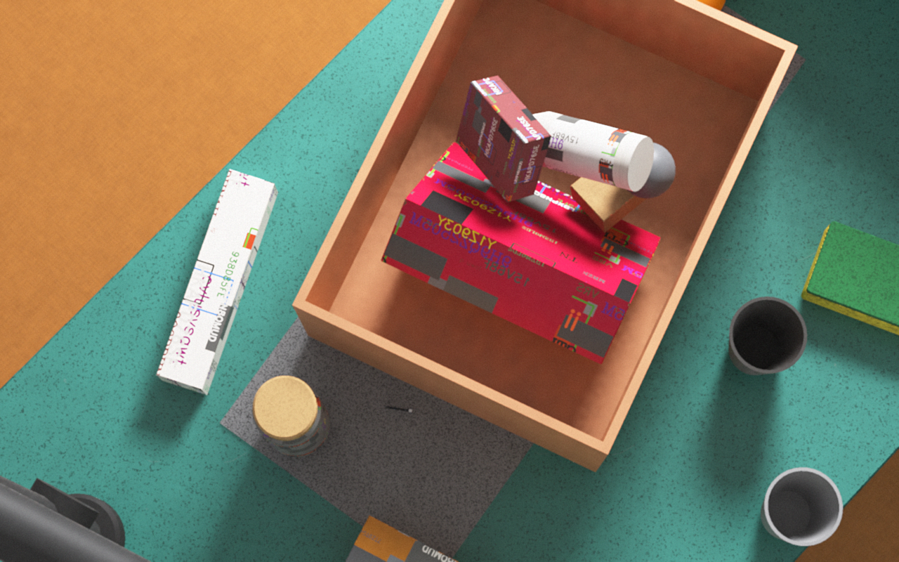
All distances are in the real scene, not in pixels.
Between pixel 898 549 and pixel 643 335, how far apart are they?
89.6 cm

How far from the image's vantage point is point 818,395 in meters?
1.885

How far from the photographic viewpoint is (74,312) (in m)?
2.700

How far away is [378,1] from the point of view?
2.776 metres

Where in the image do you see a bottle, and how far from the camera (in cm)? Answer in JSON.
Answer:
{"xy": [597, 152], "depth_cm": 173.3}

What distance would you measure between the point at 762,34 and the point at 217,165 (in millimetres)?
1134

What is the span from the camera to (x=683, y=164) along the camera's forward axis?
6.308 feet

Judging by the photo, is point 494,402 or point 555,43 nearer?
point 494,402

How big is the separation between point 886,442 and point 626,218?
1.054 feet

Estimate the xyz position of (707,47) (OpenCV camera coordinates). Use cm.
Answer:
(23.9, -21.6, 185.5)

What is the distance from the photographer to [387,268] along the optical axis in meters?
1.907

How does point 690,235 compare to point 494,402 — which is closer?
point 494,402

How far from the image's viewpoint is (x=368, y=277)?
6.252ft

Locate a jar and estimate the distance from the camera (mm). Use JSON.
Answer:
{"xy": [291, 416], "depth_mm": 1742}

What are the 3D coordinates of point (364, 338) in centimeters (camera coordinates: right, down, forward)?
(-7.3, 4.9, 172.6)

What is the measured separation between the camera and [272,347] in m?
1.899

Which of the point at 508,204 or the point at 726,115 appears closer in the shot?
the point at 508,204

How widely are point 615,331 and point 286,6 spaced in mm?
1181

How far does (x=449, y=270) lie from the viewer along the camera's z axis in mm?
1757
